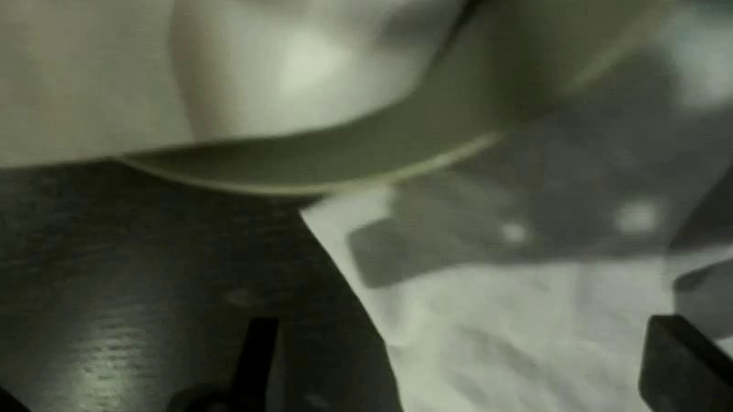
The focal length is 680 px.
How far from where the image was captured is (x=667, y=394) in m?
0.151

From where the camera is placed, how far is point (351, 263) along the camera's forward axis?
0.184 meters

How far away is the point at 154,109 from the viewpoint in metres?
0.130

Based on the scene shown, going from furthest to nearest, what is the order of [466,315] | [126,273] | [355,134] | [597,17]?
1. [126,273]
2. [466,315]
3. [355,134]
4. [597,17]

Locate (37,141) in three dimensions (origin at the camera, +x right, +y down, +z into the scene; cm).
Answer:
(-6.9, -1.4, 14.0)

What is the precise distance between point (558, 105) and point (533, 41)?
1.3 cm

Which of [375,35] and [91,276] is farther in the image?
[91,276]

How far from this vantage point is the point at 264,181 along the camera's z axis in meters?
0.136

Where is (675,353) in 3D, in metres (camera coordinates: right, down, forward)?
(0.066, 0.032, 0.147)

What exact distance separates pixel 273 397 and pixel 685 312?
10.3 centimetres

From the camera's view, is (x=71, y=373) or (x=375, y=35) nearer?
(x=375, y=35)

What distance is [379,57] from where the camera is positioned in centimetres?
12.0

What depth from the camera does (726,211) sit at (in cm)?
15.4

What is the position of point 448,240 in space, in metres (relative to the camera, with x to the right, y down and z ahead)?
(0.020, 0.009, 0.170)

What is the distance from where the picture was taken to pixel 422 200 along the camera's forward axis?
0.170 metres

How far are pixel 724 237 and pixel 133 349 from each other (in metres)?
0.210

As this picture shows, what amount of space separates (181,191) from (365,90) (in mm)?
104

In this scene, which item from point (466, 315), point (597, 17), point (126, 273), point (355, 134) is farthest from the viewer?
point (126, 273)

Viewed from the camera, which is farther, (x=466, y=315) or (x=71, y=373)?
(x=71, y=373)

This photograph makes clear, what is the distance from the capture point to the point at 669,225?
159 mm

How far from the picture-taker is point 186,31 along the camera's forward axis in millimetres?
117

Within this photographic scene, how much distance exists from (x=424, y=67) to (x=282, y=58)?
0.027m

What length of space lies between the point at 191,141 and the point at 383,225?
0.201 ft
